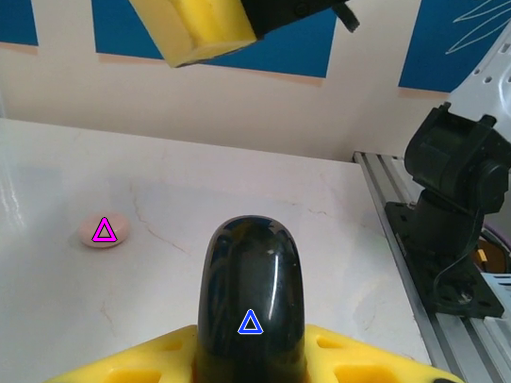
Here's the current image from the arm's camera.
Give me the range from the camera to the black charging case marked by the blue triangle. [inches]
2.4
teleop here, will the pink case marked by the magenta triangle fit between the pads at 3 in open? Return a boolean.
true
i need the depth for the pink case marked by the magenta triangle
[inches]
14.7
